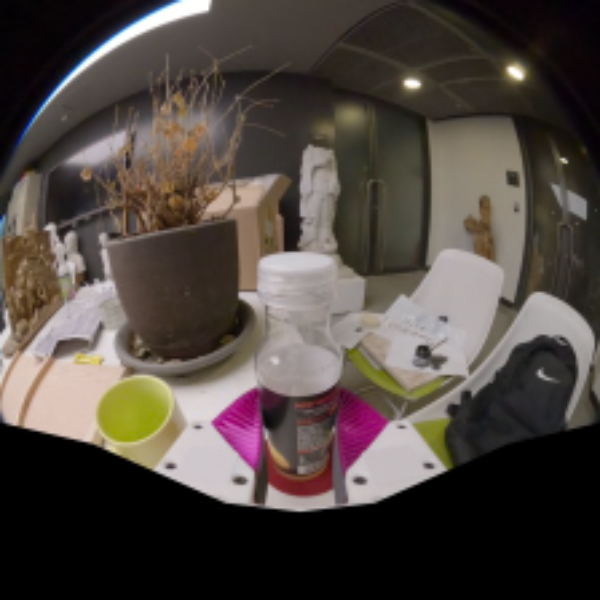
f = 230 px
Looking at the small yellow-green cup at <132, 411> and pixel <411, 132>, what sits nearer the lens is the small yellow-green cup at <132, 411>.
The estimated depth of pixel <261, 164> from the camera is 222 cm.
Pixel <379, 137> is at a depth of 247 cm.
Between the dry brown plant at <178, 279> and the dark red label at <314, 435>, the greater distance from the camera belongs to the dry brown plant.
